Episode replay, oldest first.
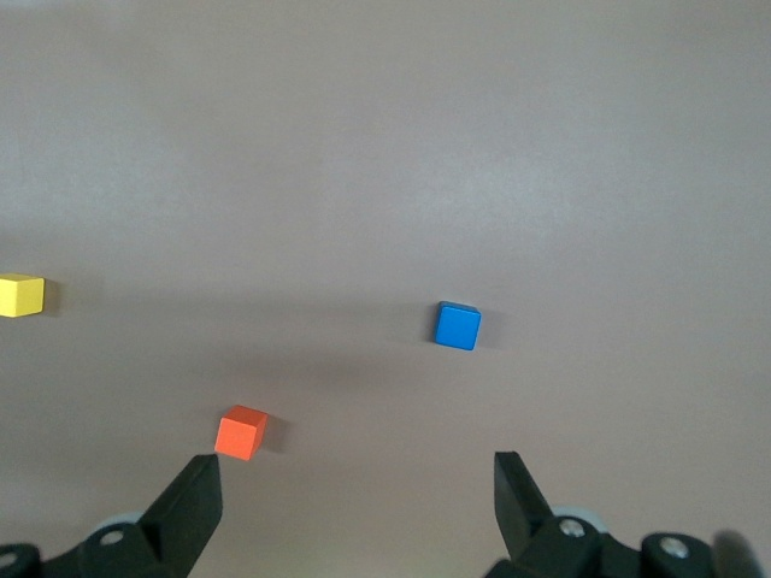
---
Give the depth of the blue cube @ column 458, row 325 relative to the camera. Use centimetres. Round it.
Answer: 59
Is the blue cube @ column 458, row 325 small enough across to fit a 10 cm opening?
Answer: Yes.
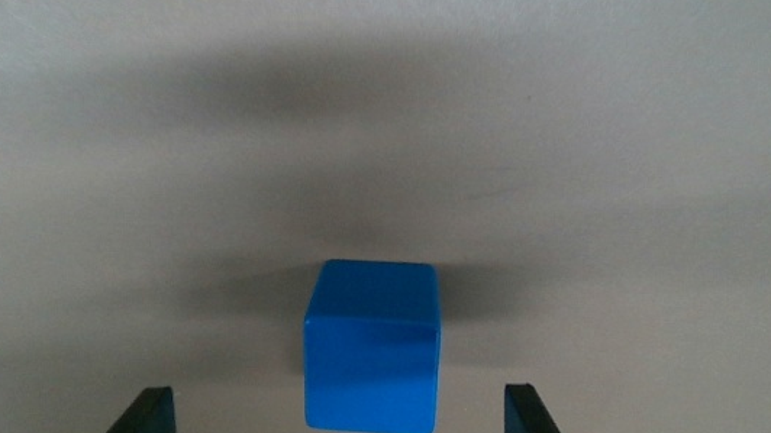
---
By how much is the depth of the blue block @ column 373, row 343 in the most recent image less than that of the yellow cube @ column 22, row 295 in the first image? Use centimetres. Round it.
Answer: 42
